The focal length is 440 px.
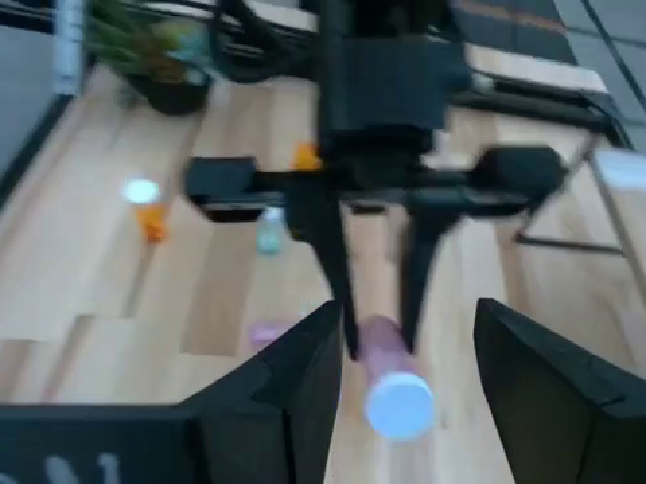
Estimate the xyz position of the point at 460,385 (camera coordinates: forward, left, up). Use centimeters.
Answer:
(38.2, -12.5, -13.0)

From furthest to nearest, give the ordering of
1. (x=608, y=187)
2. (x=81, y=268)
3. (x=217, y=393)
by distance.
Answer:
(x=81, y=268) → (x=608, y=187) → (x=217, y=393)

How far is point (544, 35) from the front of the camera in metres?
2.547

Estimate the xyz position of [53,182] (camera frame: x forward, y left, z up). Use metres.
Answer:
(0.461, 0.266, 0.059)

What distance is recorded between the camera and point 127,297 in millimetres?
399

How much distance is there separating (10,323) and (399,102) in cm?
36.6

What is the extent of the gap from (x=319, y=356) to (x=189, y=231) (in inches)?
15.34

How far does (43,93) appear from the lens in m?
0.532

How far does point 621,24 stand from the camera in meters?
2.756

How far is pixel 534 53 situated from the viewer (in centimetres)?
241.4

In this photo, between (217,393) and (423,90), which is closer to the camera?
(217,393)

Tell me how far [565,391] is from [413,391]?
0.349 ft

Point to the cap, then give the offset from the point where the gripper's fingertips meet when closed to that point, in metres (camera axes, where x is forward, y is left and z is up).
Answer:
(400,405), offset (0.056, -0.007, -0.043)

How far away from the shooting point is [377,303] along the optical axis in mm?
421

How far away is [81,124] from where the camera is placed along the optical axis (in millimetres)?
510

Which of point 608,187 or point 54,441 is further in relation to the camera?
point 608,187

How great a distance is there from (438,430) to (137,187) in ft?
1.079

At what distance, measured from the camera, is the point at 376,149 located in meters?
0.206
